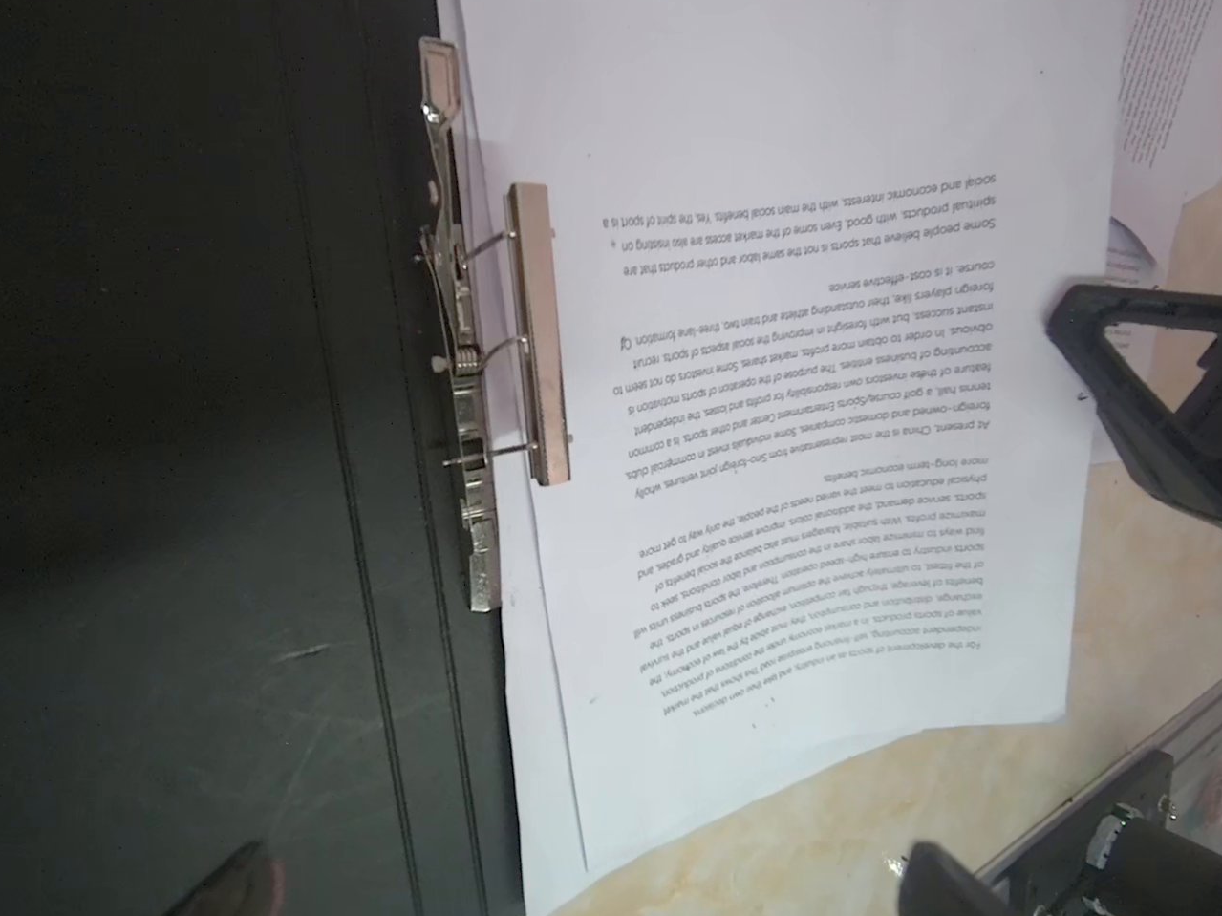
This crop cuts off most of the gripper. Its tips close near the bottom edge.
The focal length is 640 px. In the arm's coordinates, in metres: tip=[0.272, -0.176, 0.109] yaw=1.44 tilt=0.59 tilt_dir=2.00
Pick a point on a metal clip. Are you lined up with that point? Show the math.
Metal clip: pixel (538, 338)
Spot straight below the gripper: (404, 656)
Error right in the picture ~ 0.031 m
Error up in the picture ~ 0.079 m
Picture right, in the arm's axes = (cos(yaw), sin(yaw)) = (cos(1.44), sin(1.44)) = (0.130, 0.991)
Picture up, in the arm's axes = (-sin(yaw), cos(yaw)) = (-0.991, 0.130)
Move = error right * picture right + error up * picture up = 0.031 * (0.130, 0.991) + 0.079 * (-0.991, 0.130) = (-0.074, 0.041) m
Goal = tip + move = (0.272, -0.176) + (-0.074, 0.041) = (0.198, -0.135) m
Length of the move = sqrt((-0.074)**2 + 0.041**2) = 0.085 m
Lined up (within 0.02 m)? 0.085 >= 0.02, so no
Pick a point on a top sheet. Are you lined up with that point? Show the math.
Top sheet: pixel (782, 586)
Spot straight below the gripper: (404, 656)
Error right in the picture ~ 0.144 m
Error up in the picture ~ -0.001 m
Picture right, in the arm's axes = (cos(yaw), sin(yaw)) = (cos(1.44), sin(1.44)) = (0.130, 0.991)
Picture up, in the arm's axes = (-sin(yaw), cos(yaw)) = (-0.991, 0.130)
Move = error right * picture right + error up * picture up = 0.144 * (0.130, 0.991) + (-0.001) * (-0.991, 0.130) = (0.020, 0.143) m
Goal = tip + move = (0.272, -0.176) + (0.020, 0.143) = (0.292, -0.033) m
Length of the move = sqrt(0.020**2 + 0.143**2) = 0.144 m
Lined up (within 0.02 m)? 0.144 >= 0.02, so no
